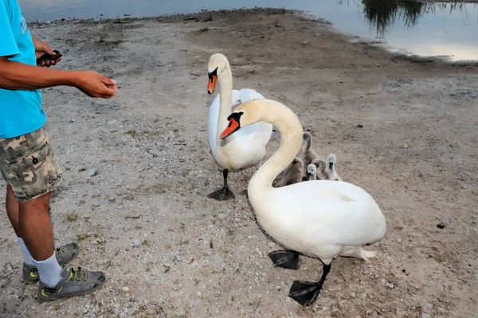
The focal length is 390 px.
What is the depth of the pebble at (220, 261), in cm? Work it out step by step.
Edges: (214, 255), (224, 267)
True size: about 15.0 cm
Size in the image = sqrt((224 - 214)^2 + (267 - 255)^2) = 16 px
Distance from the camera = focal length * true size / size in the image = 390 * 15.0 / 16 = 365.6 cm
